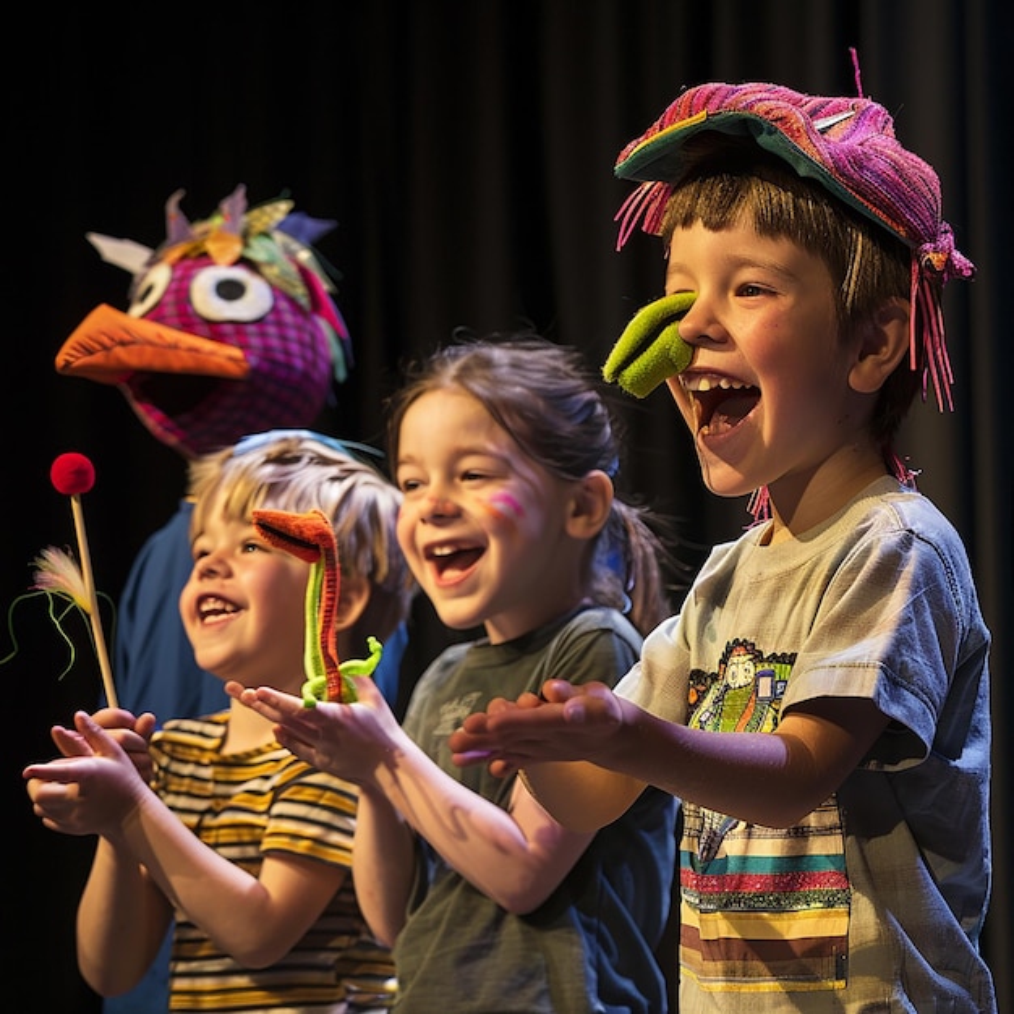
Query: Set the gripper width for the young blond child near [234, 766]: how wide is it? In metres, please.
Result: Approx. 0.267 metres
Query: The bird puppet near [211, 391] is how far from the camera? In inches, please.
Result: Approx. 96.9 inches
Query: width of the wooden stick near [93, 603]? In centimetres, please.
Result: Approx. 0.8 centimetres
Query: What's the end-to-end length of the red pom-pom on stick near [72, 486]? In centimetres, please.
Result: Approx. 20.7 centimetres
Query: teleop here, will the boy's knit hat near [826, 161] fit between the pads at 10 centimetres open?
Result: No
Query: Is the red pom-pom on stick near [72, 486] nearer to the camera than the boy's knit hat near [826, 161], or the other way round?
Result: The boy's knit hat
